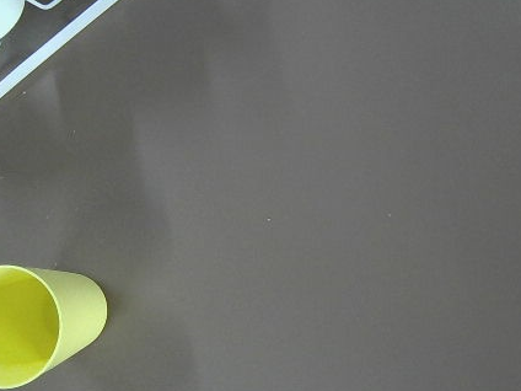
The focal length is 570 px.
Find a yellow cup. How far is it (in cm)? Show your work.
Location: (17, 319)
Opposite edges: (27, 268), (27, 383)
Apparent span = 383 − 268 = 115 px
Actual span ≈ 7.7 cm
Distance = focal length × actual span / apparent span = 570 × 7.7 / 115 = 38.2 cm
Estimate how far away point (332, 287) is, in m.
0.419
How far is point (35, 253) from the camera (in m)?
0.437
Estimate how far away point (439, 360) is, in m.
0.411
